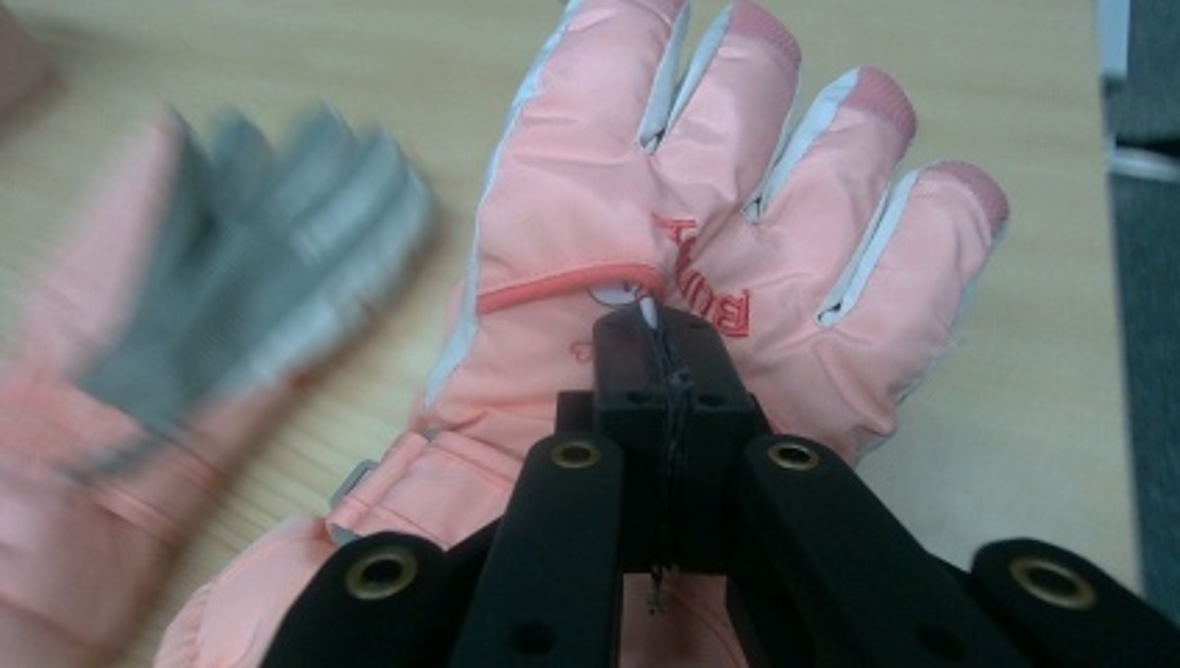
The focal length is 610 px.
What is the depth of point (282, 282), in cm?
20.7
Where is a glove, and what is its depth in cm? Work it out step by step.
Location: (232, 263)
Endpoints: (42, 280), (252, 442)
Span in pixels = √((252 − 42)² + (442 − 280)²) = 265 px
Real span ≈ 8.6 cm
Distance from the camera = focal length × real span ÷ span in pixels = 610 × 8.6 ÷ 265 = 19.8 cm
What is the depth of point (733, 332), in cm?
12.9
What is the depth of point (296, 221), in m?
0.225
